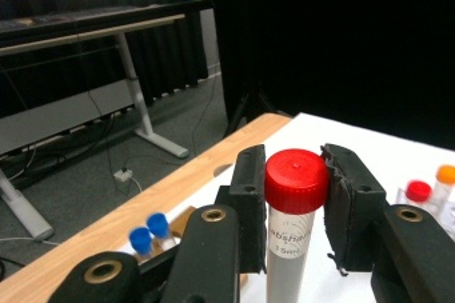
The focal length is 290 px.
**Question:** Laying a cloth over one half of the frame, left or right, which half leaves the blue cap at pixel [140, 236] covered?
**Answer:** left

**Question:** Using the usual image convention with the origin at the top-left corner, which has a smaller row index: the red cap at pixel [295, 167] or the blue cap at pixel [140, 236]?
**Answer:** the red cap

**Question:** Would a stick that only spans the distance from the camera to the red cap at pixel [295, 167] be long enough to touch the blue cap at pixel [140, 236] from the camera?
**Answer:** no

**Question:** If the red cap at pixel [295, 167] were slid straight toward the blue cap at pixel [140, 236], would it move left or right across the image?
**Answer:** left

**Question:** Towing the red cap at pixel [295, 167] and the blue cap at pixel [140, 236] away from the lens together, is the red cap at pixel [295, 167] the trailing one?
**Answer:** yes

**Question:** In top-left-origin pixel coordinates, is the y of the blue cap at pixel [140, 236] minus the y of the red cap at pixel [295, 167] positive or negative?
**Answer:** positive

